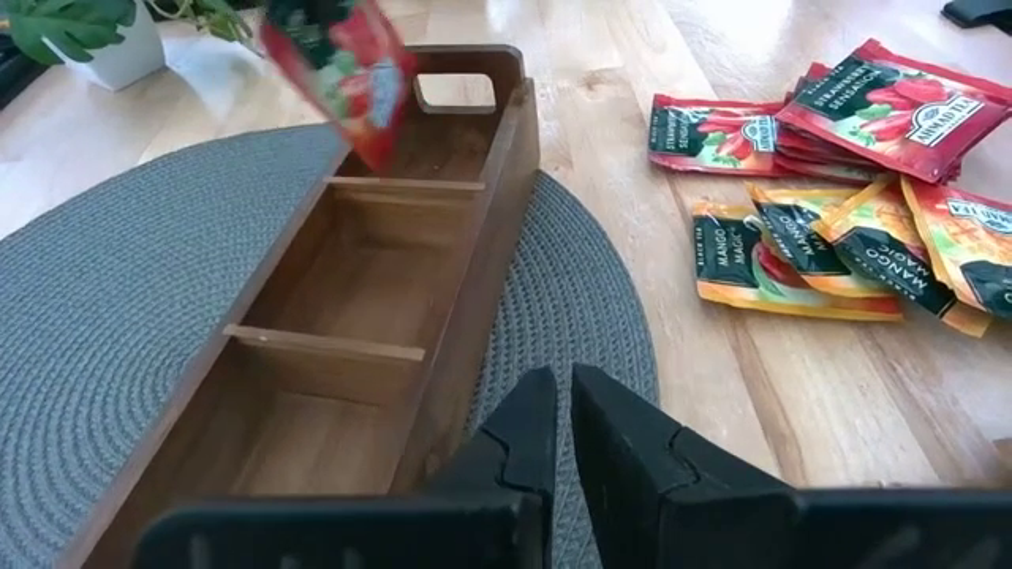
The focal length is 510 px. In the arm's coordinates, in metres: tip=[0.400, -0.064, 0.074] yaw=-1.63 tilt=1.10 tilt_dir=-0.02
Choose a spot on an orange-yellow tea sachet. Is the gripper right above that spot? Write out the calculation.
Orange-yellow tea sachet: at (960, 220)
Going straight down, the gripper lands at: (561, 507)
Gap right in the picture ≈ 0.164 m
Gap up in the picture ≈ 0.097 m
Picture right, in the arm's axes = (cos(yaw), sin(yaw)) = (cos(-1.63), sin(-1.63)) = (-0.059, -0.998)
Picture up, in the arm's axes = (-sin(yaw), cos(yaw)) = (0.998, -0.059)
Move = gap right × picture right + gap up × picture up = 0.164 × (-0.059, -0.998) + 0.097 × (0.998, -0.059) = (0.087, -0.169) m
Target = tip + move = (0.400, -0.064) + (0.087, -0.169) = (0.487, -0.233) m
Distance to move = √(0.087² + (-0.169)²) = 0.190 m
Lined up (within 0.02 m)? 0.190 ≥ 0.02, so no
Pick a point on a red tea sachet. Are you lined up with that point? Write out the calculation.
Red tea sachet: at (908, 111)
Going straight down, the gripper lands at: (561, 507)
Gap right in the picture ≈ 0.166 m
Gap up in the picture ≈ 0.154 m
Picture right, in the arm's axes = (cos(yaw), sin(yaw)) = (cos(-1.63), sin(-1.63)) = (-0.059, -0.998)
Picture up, in the arm's axes = (-sin(yaw), cos(yaw)) = (0.998, -0.059)
Move = gap right × picture right + gap up × picture up = 0.166 × (-0.059, -0.998) + 0.154 × (0.998, -0.059) = (0.144, -0.175) m
Target = tip + move = (0.400, -0.064) + (0.144, -0.175) = (0.544, -0.239) m
Distance to move = √(0.144² + (-0.175)²) = 0.227 m
Lined up (within 0.02 m)? 0.227 ≥ 0.02, so no
